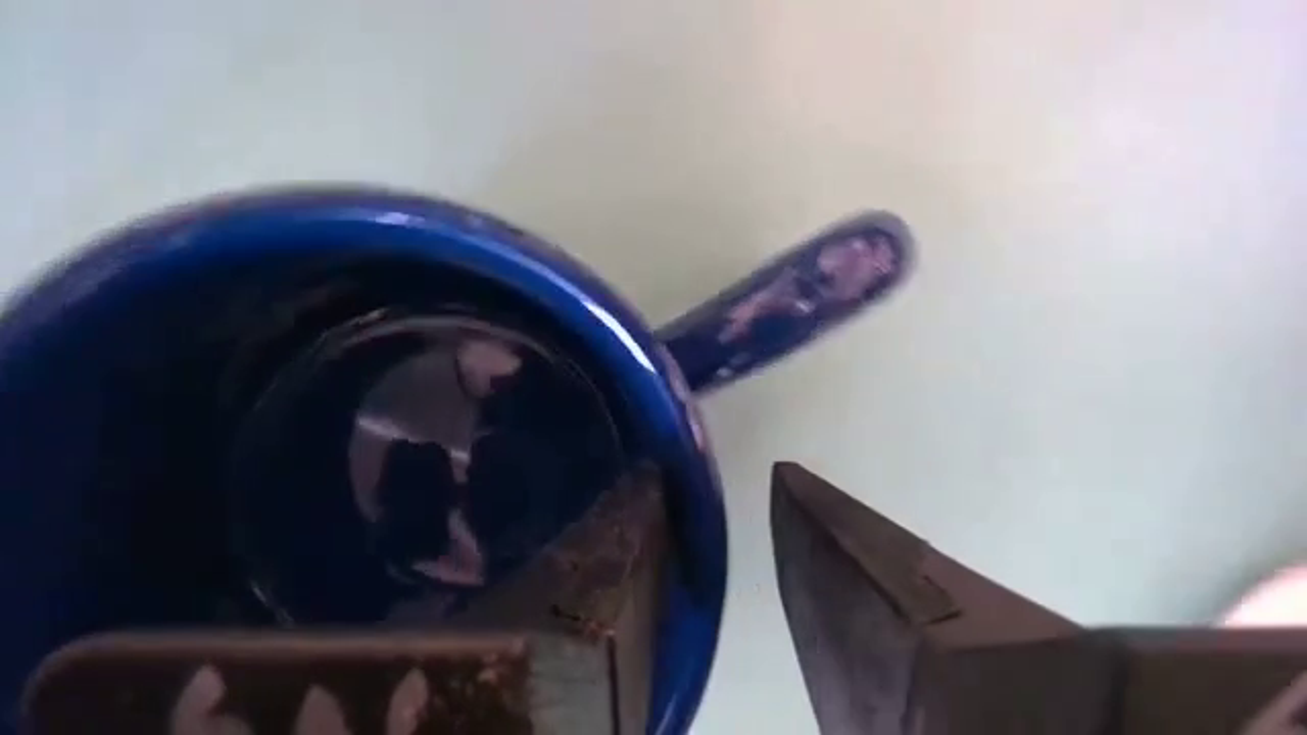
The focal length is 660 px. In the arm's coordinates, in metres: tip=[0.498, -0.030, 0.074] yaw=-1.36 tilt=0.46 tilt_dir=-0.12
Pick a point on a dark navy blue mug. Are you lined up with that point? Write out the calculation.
Dark navy blue mug: pixel (337, 388)
Spot straight below the gripper: (720, 490)
Gap right in the picture ≈ -0.073 m
Gap up in the picture ≈ 0.019 m
Picture right, in the arm's axes = (cos(yaw), sin(yaw)) = (cos(-1.36), sin(-1.36)) = (0.209, -0.978)
Picture up, in the arm's axes = (-sin(yaw), cos(yaw)) = (0.978, 0.209)
Move = gap right * picture right + gap up * picture up = -0.073 * (0.209, -0.978) + 0.019 * (0.978, 0.209) = (0.003, 0.075) m
Goal = tip + move = (0.498, -0.030) + (0.003, 0.075) = (0.501, 0.045) m
Length of the move = sqrt(0.003^2 + 0.075^2) = 0.075 m
Lined up (within 0.02 m)? 0.075 >= 0.02, so no
